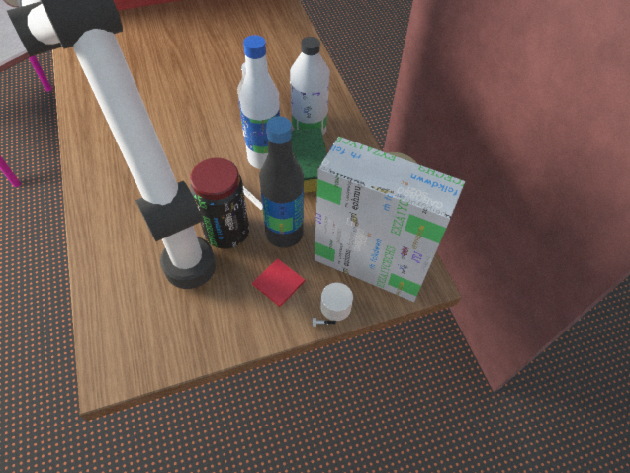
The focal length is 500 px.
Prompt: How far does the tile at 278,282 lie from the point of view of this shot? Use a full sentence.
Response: The tile at 278,282 is at a depth of 73.2 cm.

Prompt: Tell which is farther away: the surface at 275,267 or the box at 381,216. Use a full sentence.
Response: Of the surface at 275,267 and the box at 381,216, the one with the larger depth is the surface at 275,267.

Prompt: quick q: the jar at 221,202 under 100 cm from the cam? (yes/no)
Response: yes

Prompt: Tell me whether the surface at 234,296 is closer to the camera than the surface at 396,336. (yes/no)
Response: yes

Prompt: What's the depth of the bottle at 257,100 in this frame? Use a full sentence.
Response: The distance between the lens and the bottle at 257,100 is 73.7 cm.

